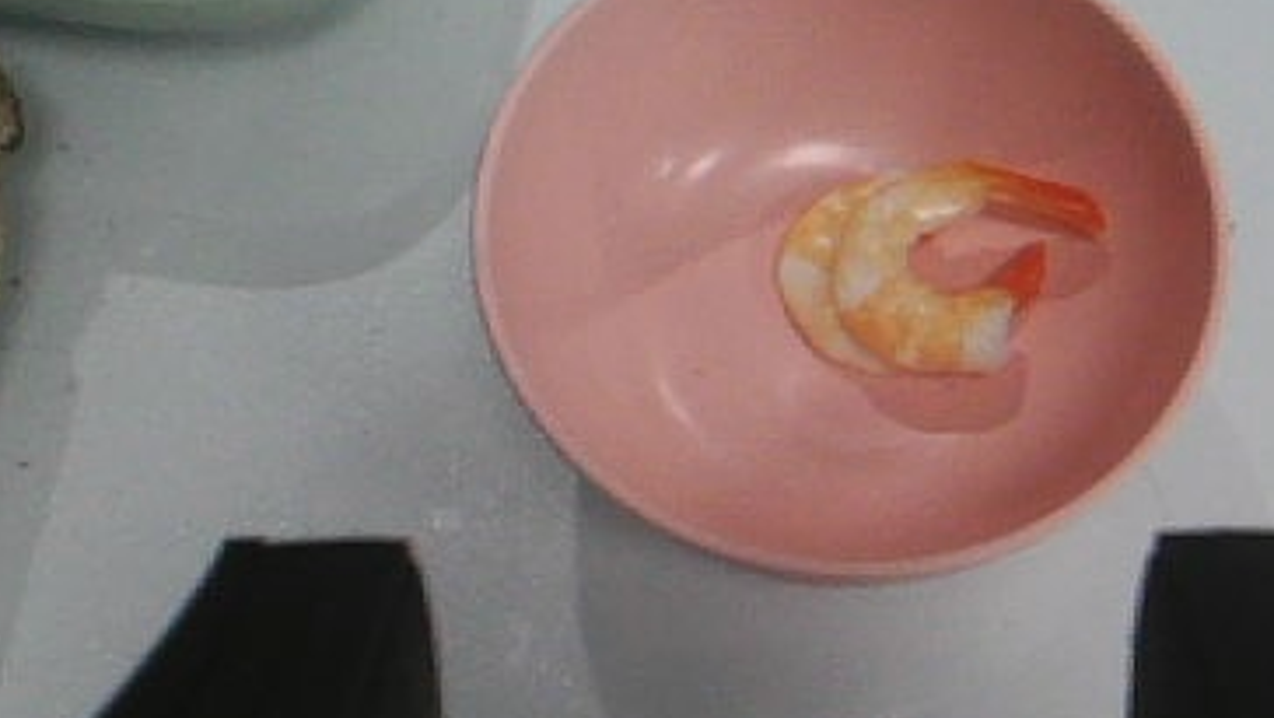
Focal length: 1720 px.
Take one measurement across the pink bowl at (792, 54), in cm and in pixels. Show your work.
Real size ~ 13.3 cm
Edge pixels: (477, 243), (1223, 243)
Apparent size = 1223 - 477 = 746 px
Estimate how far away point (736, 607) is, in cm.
33.4
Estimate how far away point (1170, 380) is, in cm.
29.7
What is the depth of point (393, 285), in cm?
36.7
